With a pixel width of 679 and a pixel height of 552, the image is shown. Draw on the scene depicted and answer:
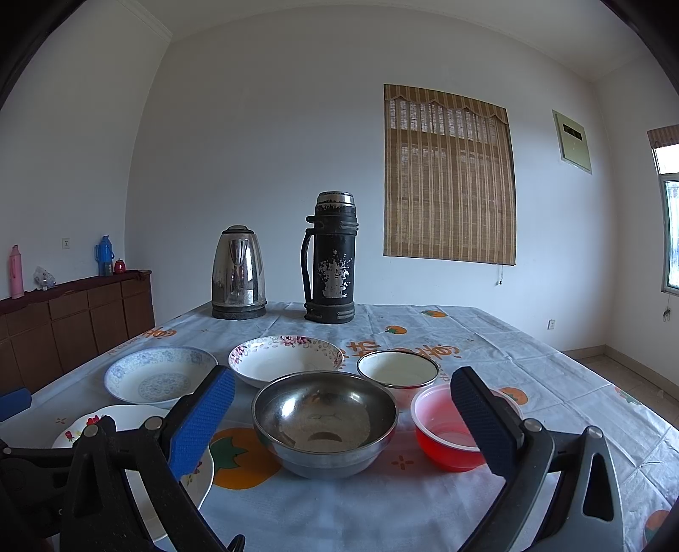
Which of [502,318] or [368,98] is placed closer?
[368,98]

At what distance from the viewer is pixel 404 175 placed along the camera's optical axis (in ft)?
6.021

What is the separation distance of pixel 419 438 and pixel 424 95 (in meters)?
2.416

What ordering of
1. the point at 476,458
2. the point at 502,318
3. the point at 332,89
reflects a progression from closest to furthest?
the point at 476,458
the point at 332,89
the point at 502,318

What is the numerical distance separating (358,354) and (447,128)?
2129 millimetres

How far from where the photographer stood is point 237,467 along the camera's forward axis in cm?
18.3

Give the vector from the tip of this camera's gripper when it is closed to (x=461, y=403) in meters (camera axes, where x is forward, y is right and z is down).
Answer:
(-0.040, 0.046, 0.008)

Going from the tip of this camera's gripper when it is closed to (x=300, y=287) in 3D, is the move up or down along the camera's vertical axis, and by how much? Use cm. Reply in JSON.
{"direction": "up", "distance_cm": 7.5}

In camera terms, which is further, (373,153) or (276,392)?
(373,153)

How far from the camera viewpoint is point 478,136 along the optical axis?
1729mm

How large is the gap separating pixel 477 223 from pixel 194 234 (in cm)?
235.0

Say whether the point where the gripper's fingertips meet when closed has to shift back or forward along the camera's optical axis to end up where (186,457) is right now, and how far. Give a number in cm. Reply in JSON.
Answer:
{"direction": "back", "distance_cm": 7.1}

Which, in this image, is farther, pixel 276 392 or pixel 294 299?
pixel 294 299

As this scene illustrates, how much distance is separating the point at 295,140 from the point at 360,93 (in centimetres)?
68.5

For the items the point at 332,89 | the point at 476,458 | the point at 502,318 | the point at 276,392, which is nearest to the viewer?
the point at 476,458

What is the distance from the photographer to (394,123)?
1.755m

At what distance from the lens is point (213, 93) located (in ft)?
5.535

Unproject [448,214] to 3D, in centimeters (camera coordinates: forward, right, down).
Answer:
(186.5, 83.5, -61.0)

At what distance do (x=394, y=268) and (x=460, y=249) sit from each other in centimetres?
56.8

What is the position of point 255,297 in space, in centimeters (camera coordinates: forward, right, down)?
(68.1, -23.6, 1.5)

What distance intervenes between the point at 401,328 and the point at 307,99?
2031mm

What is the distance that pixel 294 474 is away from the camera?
0.613 ft

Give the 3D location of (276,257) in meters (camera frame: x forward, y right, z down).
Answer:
(1.923, -0.498, -0.264)

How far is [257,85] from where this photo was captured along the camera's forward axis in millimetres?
1675

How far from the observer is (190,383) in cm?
30.5

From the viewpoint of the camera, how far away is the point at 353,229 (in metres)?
0.633

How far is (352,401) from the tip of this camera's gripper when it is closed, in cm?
14.1
